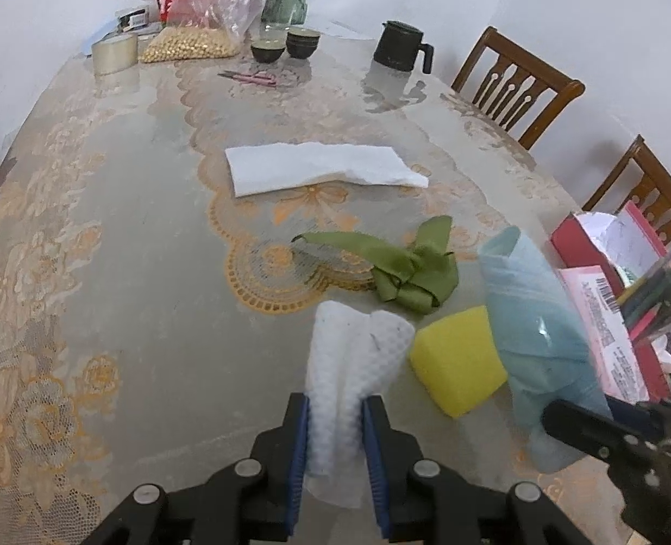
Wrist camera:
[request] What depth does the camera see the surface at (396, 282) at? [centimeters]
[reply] Approximately 22.9 centimeters.
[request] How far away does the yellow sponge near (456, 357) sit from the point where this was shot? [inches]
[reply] It's about 7.3 inches away.
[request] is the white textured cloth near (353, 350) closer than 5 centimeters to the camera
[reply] No.
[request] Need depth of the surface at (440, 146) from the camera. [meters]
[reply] Its depth is about 0.413 meters.
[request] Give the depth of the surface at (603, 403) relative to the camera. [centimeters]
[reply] I'd estimate 11.4 centimeters.
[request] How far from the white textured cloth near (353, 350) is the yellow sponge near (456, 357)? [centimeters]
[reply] roughly 9.4 centimeters
